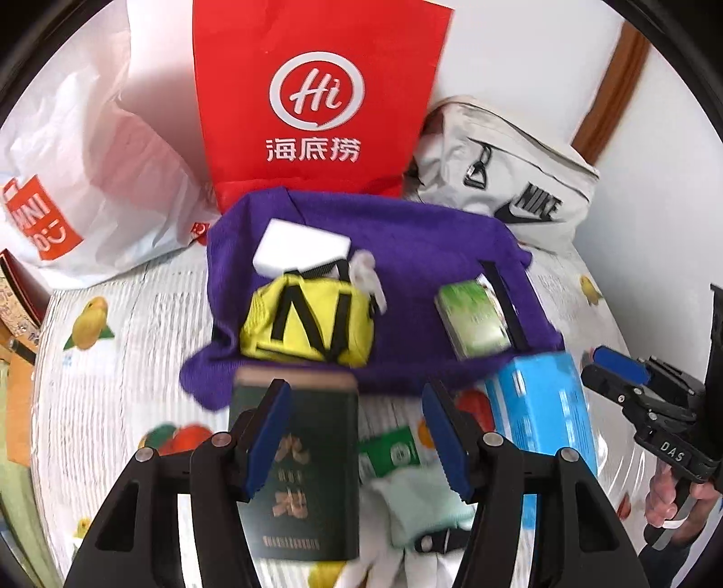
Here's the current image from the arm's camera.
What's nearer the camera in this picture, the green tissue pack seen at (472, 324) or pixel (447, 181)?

The green tissue pack seen at (472, 324), by the look of it.

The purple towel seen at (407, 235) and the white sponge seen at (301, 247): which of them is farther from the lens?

The purple towel sits farther back.

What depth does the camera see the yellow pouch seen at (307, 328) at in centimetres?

22.0 cm, roughly.

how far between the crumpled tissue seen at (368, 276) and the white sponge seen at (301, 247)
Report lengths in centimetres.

Roughly 6.7 cm.

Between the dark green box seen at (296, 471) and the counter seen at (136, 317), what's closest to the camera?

That's the dark green box.

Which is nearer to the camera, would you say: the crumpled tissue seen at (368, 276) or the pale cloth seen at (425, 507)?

The pale cloth is the nearer one.

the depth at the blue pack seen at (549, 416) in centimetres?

I'd say 17.7 cm.

